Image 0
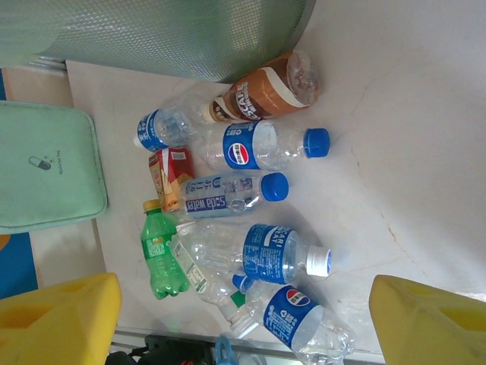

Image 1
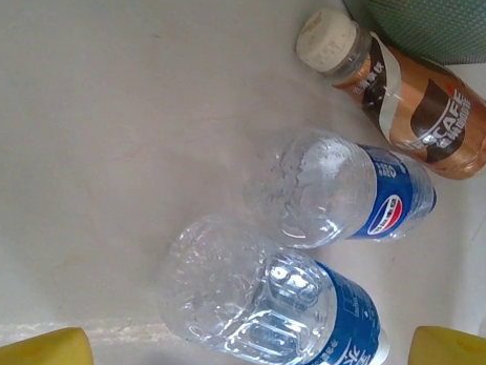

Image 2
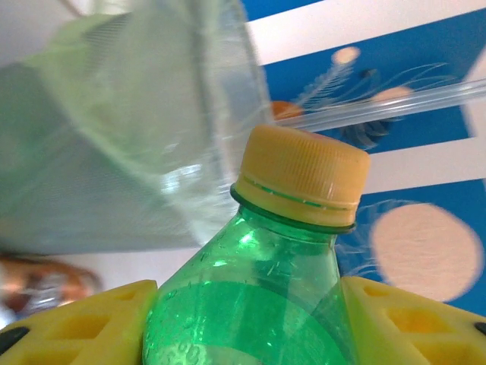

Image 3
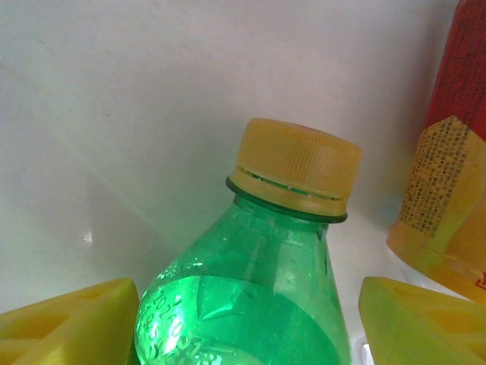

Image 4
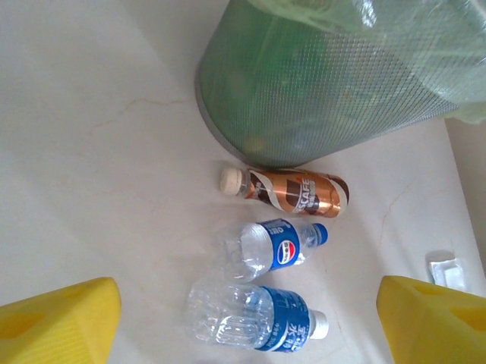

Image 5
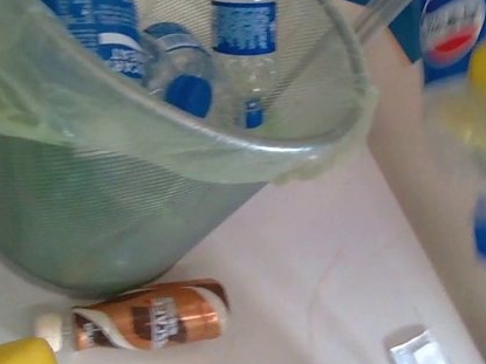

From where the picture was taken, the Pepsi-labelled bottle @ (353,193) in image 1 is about 20.4 cm away.
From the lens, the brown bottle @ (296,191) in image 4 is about 36.0 cm away.
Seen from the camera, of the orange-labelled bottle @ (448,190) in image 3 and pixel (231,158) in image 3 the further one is pixel (231,158) in image 3.
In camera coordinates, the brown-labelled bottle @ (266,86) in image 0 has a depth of 29.9 cm.
